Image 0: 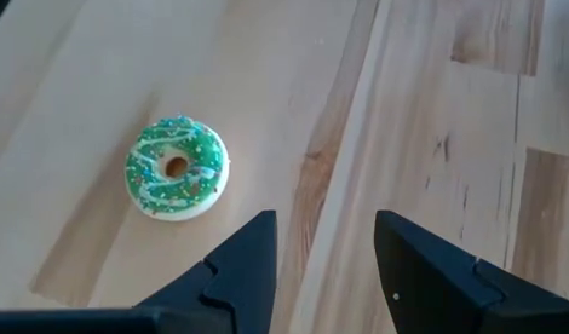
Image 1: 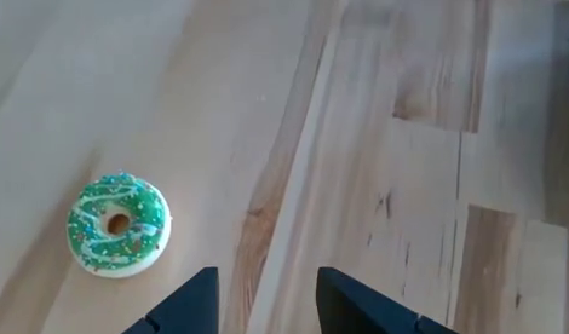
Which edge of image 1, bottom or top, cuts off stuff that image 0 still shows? bottom
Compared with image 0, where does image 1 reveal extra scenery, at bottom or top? top
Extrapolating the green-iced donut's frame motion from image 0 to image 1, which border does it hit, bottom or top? bottom
